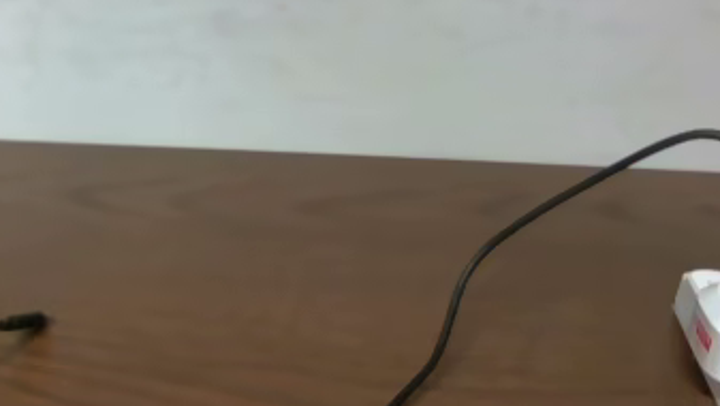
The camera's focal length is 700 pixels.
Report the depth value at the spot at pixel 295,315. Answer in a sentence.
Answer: The camera is separated from the spot at pixel 295,315 by 41.3cm.
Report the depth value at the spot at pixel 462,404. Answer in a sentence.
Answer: The camera is separated from the spot at pixel 462,404 by 34.3cm.
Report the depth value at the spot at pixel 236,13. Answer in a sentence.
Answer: The camera is separated from the spot at pixel 236,13 by 59.0cm.
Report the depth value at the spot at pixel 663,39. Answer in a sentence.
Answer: The camera is separated from the spot at pixel 663,39 by 55.1cm.
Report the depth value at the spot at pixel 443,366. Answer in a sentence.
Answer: The camera is separated from the spot at pixel 443,366 by 37.1cm.
